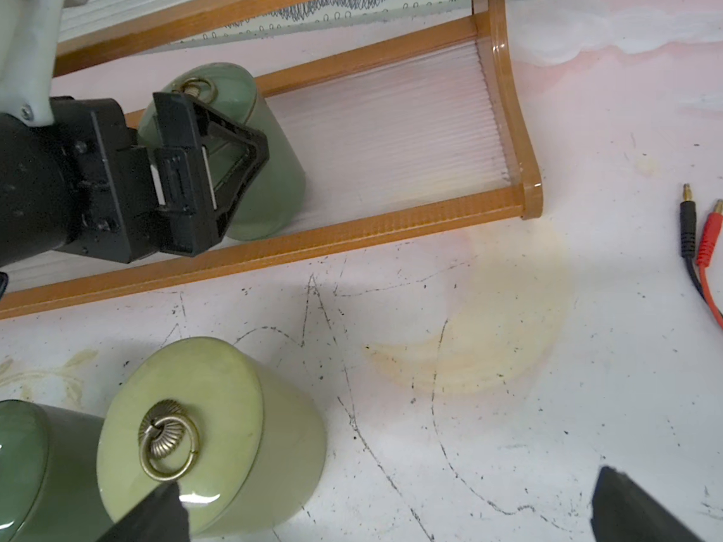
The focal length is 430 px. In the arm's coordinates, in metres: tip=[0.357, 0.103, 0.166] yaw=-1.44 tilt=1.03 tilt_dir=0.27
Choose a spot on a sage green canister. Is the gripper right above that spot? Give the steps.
Sage green canister: pixel (275, 187)
Where the gripper would land: (451, 526)
Gap right in the image ≈ -0.101 m
Gap up in the image ≈ 0.183 m
Image right, in the arm's axes = (cos(yaw), sin(yaw)) = (cos(-1.44), sin(-1.44)) = (0.130, -0.991)
Image up, in the arm's axes = (-sin(yaw), cos(yaw)) = (0.991, 0.130)
Move = gap right × image right + gap up × image up = -0.101 × (0.130, -0.991) + 0.183 × (0.991, 0.130) = (0.168, 0.124) m
New position = tip + move = (0.357, 0.103) + (0.168, 0.124) = (0.525, 0.227) m
Distance to move = √(0.168² + 0.124²) = 0.209 m
Lined up (within 0.02 m)? 0.209 ≥ 0.02, so no
